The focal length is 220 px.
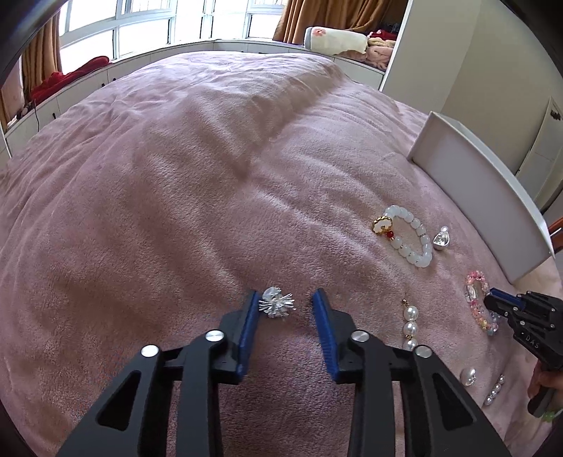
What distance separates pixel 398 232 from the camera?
0.178 metres

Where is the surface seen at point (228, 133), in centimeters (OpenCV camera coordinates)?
(-5.3, -10.5, 18.3)

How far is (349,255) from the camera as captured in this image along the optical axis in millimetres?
146

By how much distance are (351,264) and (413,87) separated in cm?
135.4

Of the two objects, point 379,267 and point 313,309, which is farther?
point 379,267

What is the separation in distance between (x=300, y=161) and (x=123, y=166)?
0.515 ft

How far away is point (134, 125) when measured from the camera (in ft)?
0.684

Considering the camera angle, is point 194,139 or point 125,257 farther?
point 194,139

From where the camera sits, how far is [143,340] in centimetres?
9.2

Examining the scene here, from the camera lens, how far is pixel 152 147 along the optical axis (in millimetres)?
144

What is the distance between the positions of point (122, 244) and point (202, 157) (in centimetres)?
9.5

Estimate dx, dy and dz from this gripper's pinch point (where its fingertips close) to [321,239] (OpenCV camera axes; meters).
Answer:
(0.026, -0.037, 0.017)

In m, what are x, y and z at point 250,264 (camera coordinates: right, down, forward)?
(-0.020, 0.013, 0.129)

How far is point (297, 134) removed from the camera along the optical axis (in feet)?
0.725

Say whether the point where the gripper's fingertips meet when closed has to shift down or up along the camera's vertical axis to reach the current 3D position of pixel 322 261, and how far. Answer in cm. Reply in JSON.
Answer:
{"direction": "up", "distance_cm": 2.3}

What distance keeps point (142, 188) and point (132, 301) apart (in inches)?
3.09

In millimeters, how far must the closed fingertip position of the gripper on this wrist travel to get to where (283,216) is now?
59

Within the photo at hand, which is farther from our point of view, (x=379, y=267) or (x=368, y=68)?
(x=368, y=68)

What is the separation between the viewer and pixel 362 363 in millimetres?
66

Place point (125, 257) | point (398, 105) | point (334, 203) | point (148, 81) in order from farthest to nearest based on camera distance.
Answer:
point (398, 105), point (148, 81), point (334, 203), point (125, 257)

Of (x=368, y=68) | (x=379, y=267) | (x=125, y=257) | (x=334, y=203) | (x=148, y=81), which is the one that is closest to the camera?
(x=125, y=257)

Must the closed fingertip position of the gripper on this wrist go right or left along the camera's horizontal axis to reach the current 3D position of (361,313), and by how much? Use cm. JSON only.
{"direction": "right", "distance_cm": 5.1}

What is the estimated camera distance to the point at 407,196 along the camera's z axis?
210mm

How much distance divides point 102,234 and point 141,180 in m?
0.050

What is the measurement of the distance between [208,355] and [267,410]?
0.053 metres

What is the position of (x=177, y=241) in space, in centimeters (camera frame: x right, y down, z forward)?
(-6.6, -0.1, 12.4)

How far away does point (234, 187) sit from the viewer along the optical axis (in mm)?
165
